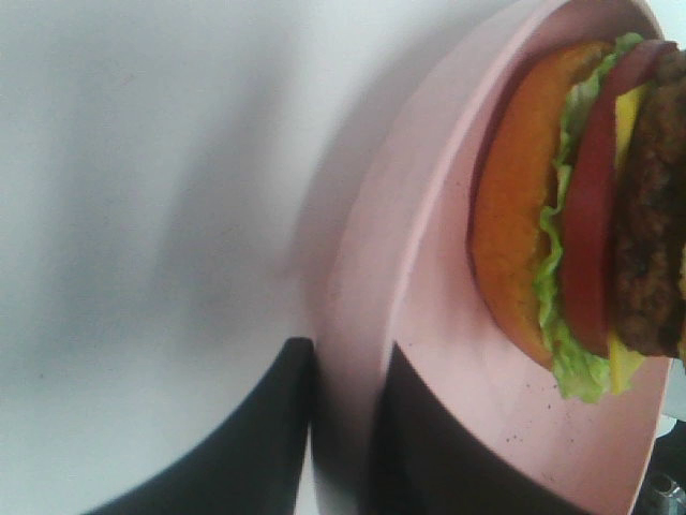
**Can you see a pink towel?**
no

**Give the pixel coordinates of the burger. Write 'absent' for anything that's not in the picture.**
<584, 205>

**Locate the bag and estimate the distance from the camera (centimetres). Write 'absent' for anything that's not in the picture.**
absent

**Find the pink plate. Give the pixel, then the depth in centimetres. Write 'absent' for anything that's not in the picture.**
<429, 323>, 15.7 centimetres

